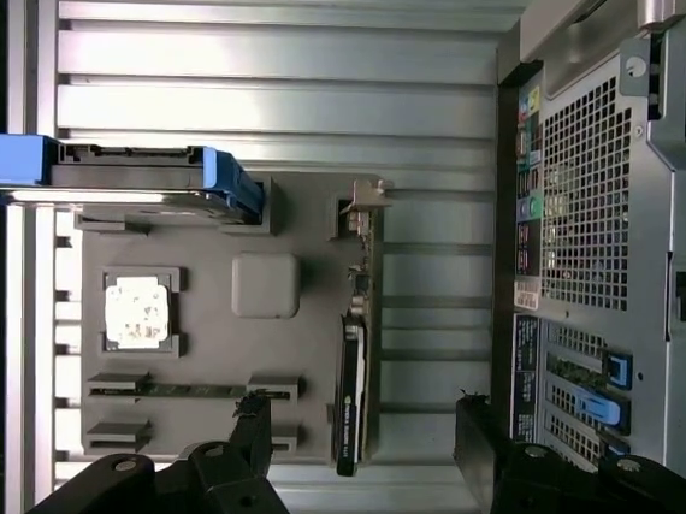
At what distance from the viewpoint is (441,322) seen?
1.160ft

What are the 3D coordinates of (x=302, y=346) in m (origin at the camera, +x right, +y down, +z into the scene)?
(-0.030, 0.065, 0.346)

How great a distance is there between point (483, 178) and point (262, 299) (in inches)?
8.55

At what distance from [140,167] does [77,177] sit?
0.087 feet

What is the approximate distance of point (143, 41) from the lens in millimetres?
347

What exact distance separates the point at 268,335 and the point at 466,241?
6.35 inches

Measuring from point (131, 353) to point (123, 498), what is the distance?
0.857ft

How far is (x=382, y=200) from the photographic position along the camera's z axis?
0.745ft

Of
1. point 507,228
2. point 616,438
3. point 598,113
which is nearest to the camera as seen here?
point 616,438

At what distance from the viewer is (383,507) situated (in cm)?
35.3

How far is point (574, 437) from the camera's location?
288 mm

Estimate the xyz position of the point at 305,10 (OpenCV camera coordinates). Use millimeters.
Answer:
(-28, -182, 351)

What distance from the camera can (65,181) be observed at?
7.62 inches

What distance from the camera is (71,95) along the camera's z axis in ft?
1.135

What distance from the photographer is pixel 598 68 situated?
0.240m

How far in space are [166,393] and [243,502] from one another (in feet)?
0.857

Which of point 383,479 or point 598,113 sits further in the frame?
point 383,479

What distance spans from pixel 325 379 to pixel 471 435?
0.222 m

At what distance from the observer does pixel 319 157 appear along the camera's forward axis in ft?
1.154

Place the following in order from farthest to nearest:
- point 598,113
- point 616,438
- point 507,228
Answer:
1. point 507,228
2. point 598,113
3. point 616,438

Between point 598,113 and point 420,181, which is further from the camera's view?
point 420,181

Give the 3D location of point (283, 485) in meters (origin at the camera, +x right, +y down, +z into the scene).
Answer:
(-0.045, 0.173, 0.352)

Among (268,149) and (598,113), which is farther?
(268,149)
